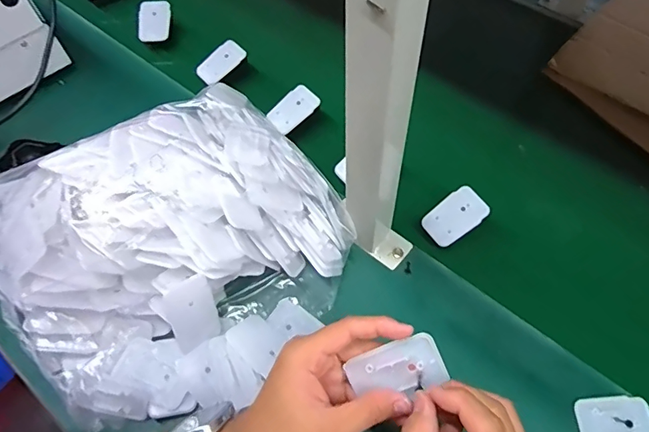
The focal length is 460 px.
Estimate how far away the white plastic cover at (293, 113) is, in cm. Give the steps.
Edge pixels: (275, 127), (312, 92)
True span: about 6.5 cm
Span in the image = sqrt((312 - 275)^2 + (127 - 92)^2) = 51 px
Distance = focal length * true span / span in the image = 460 * 6.5 / 51 = 58.6 cm
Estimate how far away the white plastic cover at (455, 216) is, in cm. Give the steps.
Edge pixels: (430, 237), (479, 196)
True span: about 7.1 cm
Span in the image = sqrt((479 - 430)^2 + (237 - 196)^2) = 64 px
Distance = focal length * true span / span in the image = 460 * 7.1 / 64 = 51.0 cm
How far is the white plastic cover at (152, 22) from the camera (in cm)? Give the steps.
Edge pixels: (154, 0), (154, 43)
True span: about 6.4 cm
Span in the image = 43 - 0 = 43 px
Distance = focal length * true span / span in the image = 460 * 6.4 / 43 = 68.5 cm
